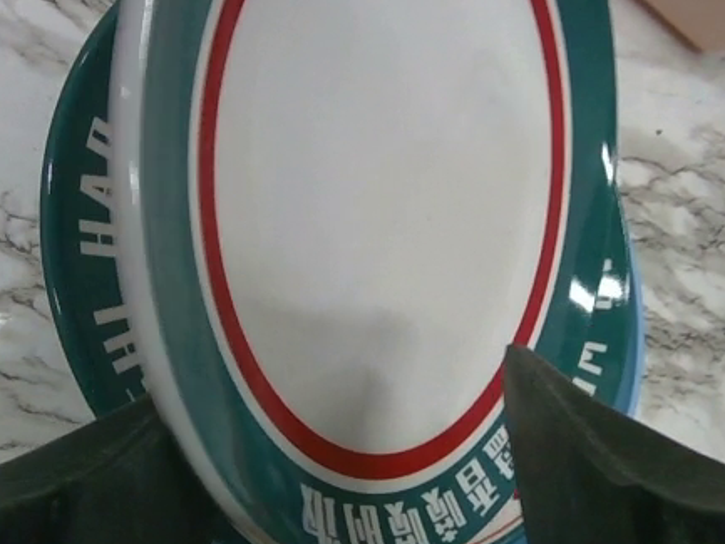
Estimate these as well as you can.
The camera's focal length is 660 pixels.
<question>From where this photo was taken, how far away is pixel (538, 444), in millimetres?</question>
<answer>116 millimetres</answer>
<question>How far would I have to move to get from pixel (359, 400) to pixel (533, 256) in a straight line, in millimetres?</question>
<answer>88 millimetres</answer>
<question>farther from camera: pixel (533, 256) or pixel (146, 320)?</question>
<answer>pixel (533, 256)</answer>
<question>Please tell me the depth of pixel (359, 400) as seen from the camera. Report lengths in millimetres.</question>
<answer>162 millimetres</answer>
